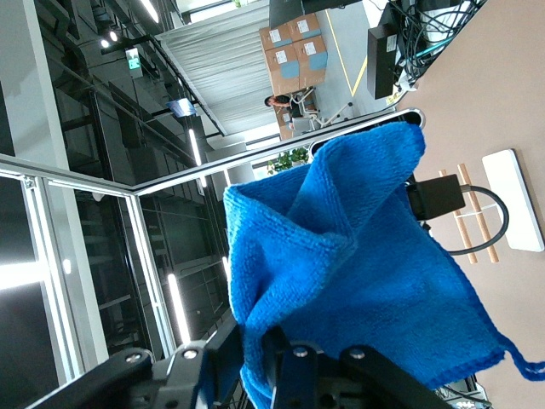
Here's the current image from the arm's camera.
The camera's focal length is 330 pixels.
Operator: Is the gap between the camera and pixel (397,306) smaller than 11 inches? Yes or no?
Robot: yes
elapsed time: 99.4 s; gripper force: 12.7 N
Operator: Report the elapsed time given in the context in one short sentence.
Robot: The elapsed time is 99.4 s.
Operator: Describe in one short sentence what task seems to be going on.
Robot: A gripper seems to be handling a piece of blue fabric, perhaps to move or hang it.
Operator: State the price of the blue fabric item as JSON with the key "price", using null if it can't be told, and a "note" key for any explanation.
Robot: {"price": null, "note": "The price can't be told from the photo."}
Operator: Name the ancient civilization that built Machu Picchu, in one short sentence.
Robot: Machu Picchu was built by the Inca civilization.
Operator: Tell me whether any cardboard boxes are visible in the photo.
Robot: Yes, there are.
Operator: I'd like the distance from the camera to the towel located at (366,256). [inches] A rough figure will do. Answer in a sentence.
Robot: I'd estimate 6 inches.
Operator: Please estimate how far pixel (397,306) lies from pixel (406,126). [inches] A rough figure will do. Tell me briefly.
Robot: Just about 3 inches.
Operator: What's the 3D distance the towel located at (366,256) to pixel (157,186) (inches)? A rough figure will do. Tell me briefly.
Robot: Somewhere around 54 inches.
